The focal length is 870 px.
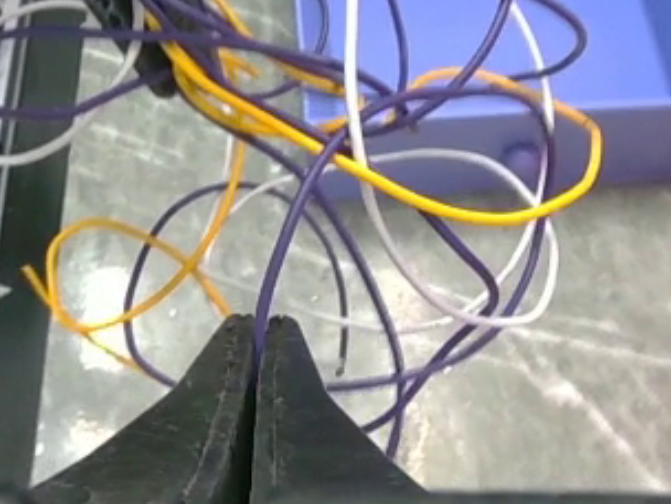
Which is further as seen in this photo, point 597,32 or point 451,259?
point 597,32

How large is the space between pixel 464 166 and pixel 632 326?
0.119 metres

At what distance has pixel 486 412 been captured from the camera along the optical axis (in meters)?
0.435

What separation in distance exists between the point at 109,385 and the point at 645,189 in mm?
310

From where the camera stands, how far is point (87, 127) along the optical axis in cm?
49.8

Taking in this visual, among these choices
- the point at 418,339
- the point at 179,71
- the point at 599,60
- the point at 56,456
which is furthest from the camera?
the point at 599,60

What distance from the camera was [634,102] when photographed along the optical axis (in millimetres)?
425

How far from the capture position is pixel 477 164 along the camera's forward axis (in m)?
0.459

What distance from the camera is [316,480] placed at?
8.0 cm

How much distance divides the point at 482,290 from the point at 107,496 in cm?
40.0

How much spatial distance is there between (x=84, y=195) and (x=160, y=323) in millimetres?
90

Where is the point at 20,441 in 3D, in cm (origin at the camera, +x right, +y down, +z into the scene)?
(-15.5, 9.3, 42.1)

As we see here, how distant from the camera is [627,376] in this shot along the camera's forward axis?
0.445 metres

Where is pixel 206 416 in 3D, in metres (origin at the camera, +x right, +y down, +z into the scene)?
(-0.015, 0.018, 0.097)

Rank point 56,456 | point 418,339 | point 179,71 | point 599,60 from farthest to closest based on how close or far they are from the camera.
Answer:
point 599,60 → point 418,339 → point 56,456 → point 179,71

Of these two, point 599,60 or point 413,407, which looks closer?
point 413,407

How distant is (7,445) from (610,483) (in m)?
0.292

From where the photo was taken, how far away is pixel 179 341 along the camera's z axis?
44.5cm

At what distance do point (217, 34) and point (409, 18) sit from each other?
396mm

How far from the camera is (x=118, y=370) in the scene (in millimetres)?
437

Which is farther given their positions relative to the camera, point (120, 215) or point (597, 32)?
point (597, 32)

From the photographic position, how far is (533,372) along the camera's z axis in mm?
445

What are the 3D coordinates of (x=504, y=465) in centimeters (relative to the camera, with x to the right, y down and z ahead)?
(8.1, 10.2, 42.4)
